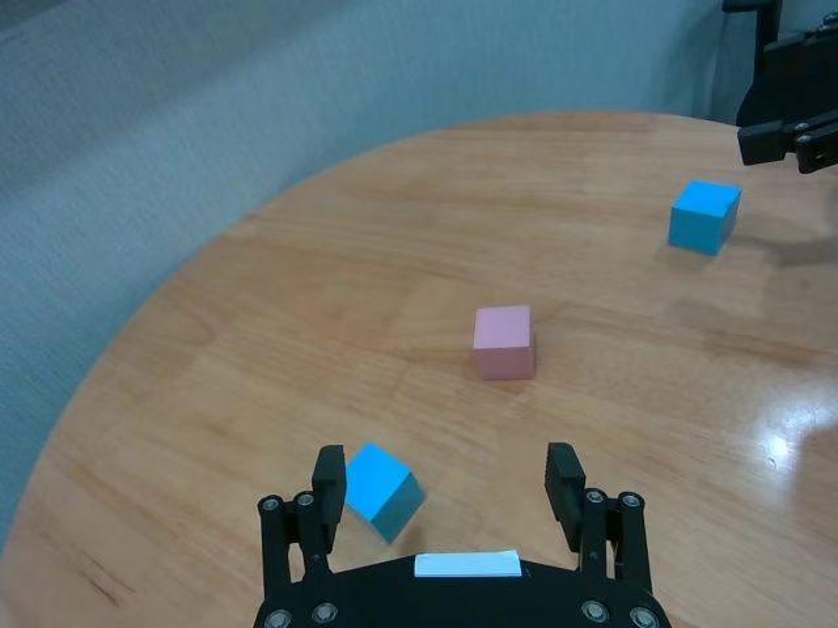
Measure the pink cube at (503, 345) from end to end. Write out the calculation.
True span ≈ 4.0 cm
Endpoints: (501, 308), (505, 378)
Span in the image = √((505 − 501)² + (378 − 308)²) = 70 px
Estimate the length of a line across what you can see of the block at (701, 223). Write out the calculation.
True span ≈ 4.3 cm
Endpoints: (696, 251), (710, 182)
Span in the image = √((710 − 696)² + (251 − 182)²) = 70 px
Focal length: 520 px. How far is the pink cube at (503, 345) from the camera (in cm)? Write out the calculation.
Depth = focal length × true span ÷ span in the image = 520 × 4.0 ÷ 70 = 29.7 cm
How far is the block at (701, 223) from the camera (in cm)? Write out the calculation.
Depth = focal length × true span ÷ span in the image = 520 × 4.3 ÷ 70 = 31.9 cm
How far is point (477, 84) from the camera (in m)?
0.67
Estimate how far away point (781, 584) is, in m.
0.20
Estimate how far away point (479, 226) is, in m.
0.40
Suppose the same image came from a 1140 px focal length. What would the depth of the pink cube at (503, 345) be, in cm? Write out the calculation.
Depth = focal length × true span ÷ span in the image = 1140 × 4.0 ÷ 70 = 65.1 cm
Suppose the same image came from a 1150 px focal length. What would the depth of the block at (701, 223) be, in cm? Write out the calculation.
Depth = focal length × true span ÷ span in the image = 1150 × 4.3 ÷ 70 = 70.6 cm
